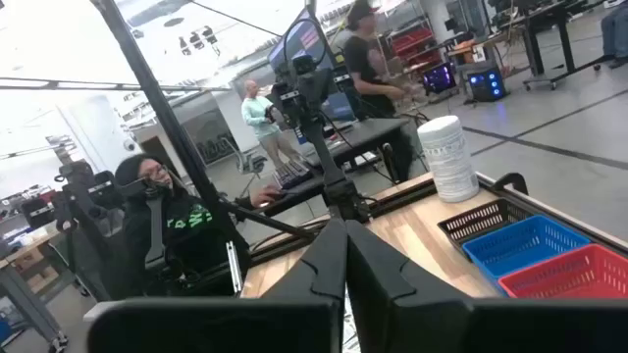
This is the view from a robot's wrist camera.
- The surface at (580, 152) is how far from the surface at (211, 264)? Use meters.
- The vector from the surface at (211, 264) to the surface at (580, 152) has a length of 2.86 meters.
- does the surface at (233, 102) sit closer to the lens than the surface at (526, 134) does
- No
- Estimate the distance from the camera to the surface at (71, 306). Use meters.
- From the viewpoint of this photo, the surface at (71, 306) is 3.22 meters away.
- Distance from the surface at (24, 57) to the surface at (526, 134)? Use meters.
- The distance separating the surface at (526, 134) and the surface at (24, 57) is roughly 4.93 meters.
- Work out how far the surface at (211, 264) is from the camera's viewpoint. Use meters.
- Seen from the camera, the surface at (211, 264) lies at a depth of 1.02 meters.
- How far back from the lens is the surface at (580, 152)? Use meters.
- The range from the camera to the surface at (580, 152) is 2.46 meters.
